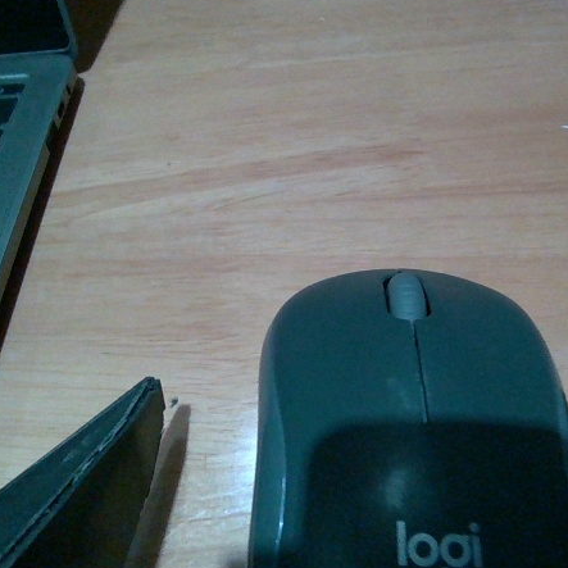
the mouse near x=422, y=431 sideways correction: right: 0.8 cm
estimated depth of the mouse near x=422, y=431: 8.3 cm
